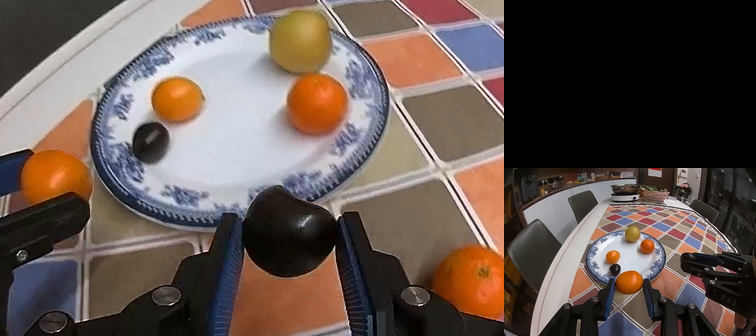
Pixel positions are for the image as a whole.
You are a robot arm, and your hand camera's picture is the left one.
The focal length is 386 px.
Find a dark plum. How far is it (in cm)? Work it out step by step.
Position in the image: (290, 240)
Edges: (245, 215), (328, 256)
Apparent span = √((328 - 245)² + (256 - 215)²) = 93 px
Real span ≈ 2.9 cm
Depth = focal length · real span / apparent span = 386 · 2.9 / 93 = 12.0 cm
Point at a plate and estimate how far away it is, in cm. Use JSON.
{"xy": [364, 127], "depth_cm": 24.2}
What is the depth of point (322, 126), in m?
0.24
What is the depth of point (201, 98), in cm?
26.6
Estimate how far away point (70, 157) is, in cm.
14.3
